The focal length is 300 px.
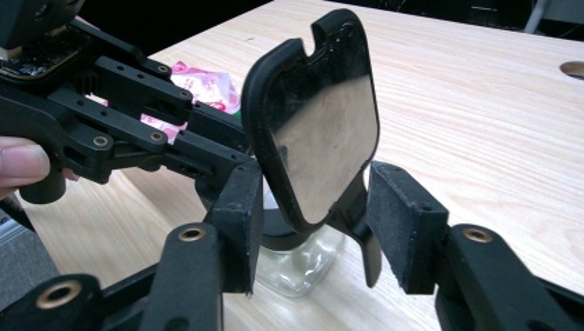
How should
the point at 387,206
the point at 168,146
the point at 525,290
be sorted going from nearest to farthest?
the point at 525,290
the point at 387,206
the point at 168,146

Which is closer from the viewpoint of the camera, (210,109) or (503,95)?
(210,109)

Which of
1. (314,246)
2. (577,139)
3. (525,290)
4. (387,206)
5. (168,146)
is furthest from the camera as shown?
(577,139)

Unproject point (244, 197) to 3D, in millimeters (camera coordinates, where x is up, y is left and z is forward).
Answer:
(-8, 12, 75)

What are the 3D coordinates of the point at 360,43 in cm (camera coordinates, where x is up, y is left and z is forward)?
(4.5, -2.5, 11.0)

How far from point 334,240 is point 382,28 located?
0.409 metres

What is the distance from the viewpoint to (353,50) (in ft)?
0.352

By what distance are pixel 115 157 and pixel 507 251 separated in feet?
0.484

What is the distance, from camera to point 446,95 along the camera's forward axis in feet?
1.124

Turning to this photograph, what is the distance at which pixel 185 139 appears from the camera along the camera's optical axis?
146 millimetres

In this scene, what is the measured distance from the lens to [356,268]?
20.9 centimetres

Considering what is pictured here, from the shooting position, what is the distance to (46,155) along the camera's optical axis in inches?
5.42

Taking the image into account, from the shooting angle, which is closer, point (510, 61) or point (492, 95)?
point (492, 95)

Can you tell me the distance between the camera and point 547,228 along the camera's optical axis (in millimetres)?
216

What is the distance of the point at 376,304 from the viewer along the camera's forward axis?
191 mm

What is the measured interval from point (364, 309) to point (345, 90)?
0.146 m

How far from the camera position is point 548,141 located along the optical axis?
0.908 ft

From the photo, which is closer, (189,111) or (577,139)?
(189,111)

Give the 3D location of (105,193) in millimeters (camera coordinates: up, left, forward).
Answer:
(-27, 179, 286)

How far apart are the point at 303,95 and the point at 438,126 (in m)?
0.262

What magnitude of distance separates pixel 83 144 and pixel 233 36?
45.9 cm

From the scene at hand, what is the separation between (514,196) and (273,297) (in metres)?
0.204

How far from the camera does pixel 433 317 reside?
0.598 ft
